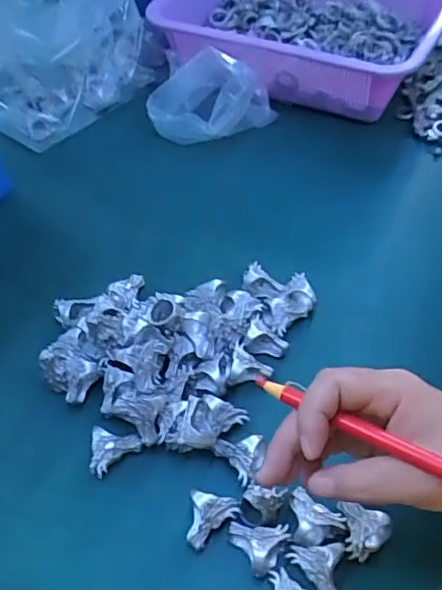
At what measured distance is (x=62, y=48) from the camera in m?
0.623

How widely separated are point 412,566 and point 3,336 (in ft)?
1.185

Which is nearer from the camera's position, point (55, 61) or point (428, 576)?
point (428, 576)

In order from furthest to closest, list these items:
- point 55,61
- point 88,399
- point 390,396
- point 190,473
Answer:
point 55,61 > point 88,399 > point 190,473 > point 390,396

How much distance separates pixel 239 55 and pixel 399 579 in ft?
1.575

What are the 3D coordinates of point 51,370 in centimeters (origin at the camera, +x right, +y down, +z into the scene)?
(-13.1, 5.9, 42.4)

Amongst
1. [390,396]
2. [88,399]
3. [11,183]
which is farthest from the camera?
[11,183]

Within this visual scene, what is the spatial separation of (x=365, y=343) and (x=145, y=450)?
0.670ft

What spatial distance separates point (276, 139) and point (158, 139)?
0.420 feet

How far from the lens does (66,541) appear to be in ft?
1.185

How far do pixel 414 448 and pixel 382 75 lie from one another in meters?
0.364

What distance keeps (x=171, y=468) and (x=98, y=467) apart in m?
0.051

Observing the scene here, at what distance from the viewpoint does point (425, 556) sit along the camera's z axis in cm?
34.4

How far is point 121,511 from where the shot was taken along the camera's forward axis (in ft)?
1.218

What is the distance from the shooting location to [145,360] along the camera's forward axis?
0.402 m

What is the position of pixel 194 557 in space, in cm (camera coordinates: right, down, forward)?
(-1.7, 17.4, 35.3)

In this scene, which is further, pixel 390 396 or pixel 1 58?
pixel 1 58

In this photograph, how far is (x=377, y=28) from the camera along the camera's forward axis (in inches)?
24.25

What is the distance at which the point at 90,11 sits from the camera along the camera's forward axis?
63.5cm

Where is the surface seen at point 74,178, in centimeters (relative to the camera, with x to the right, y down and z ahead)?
(-16.0, -12.5, 61.7)

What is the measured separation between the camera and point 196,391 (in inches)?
16.83

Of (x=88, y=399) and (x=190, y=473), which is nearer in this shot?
(x=190, y=473)

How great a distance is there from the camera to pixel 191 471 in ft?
1.264
